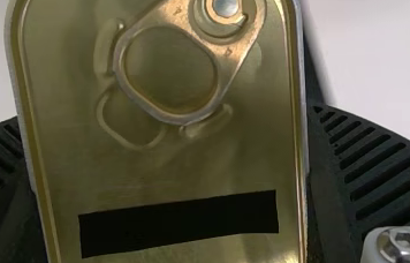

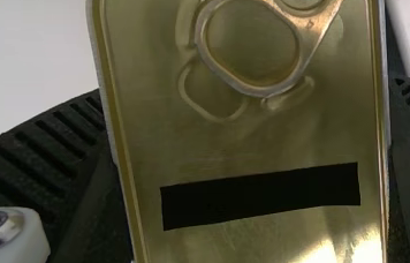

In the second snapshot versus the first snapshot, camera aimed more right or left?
left

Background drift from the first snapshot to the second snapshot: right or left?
right

